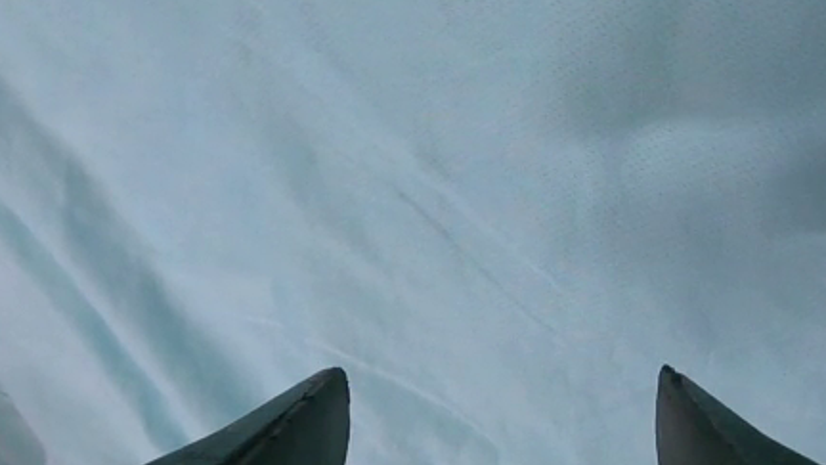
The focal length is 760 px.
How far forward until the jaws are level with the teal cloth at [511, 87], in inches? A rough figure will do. 3
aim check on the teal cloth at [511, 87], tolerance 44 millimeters yes
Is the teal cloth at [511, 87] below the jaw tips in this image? no
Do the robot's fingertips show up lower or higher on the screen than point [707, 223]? lower
